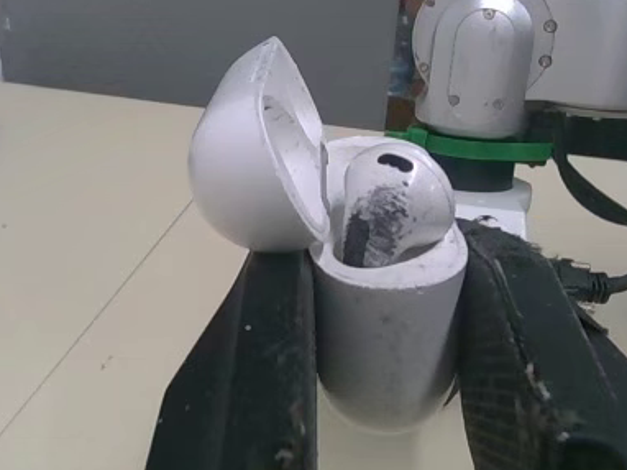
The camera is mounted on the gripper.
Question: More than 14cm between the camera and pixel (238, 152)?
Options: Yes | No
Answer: No

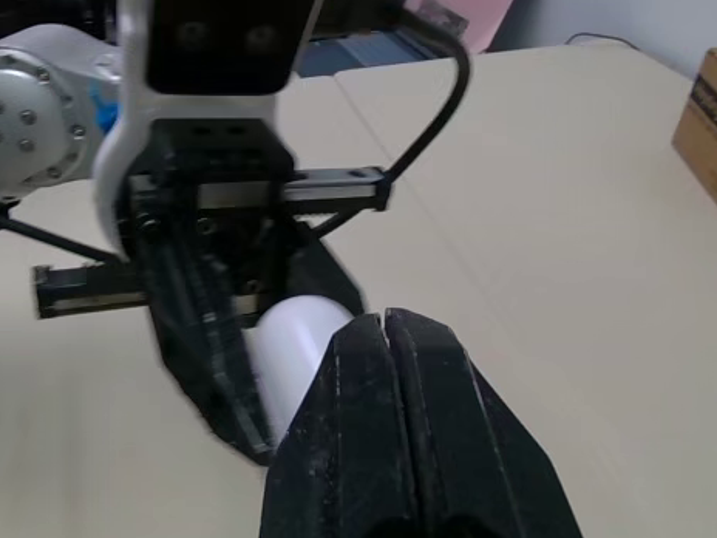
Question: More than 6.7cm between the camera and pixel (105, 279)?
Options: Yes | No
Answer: Yes

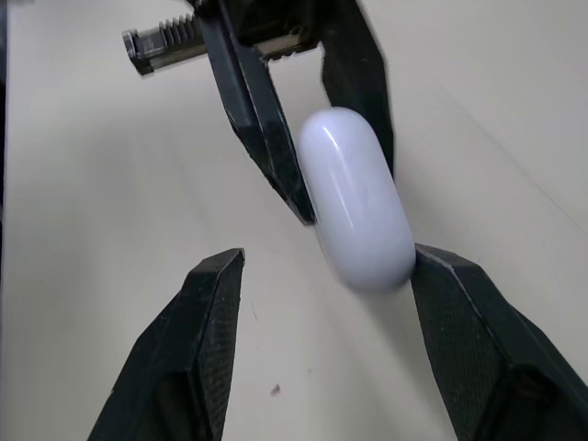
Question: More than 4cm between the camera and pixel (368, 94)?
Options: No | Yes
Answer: Yes

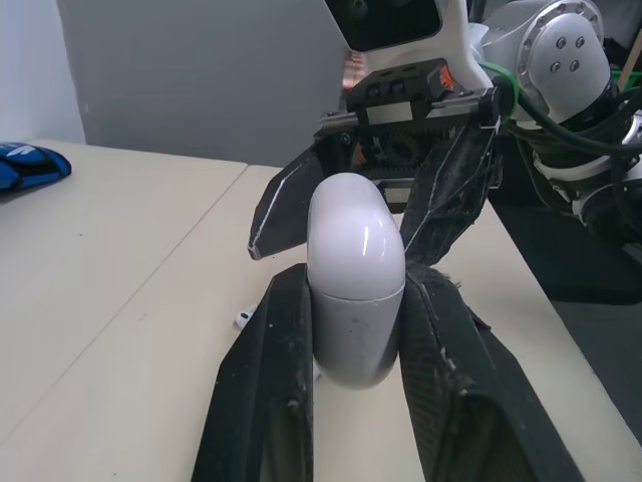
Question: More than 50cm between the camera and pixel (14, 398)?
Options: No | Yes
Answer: No

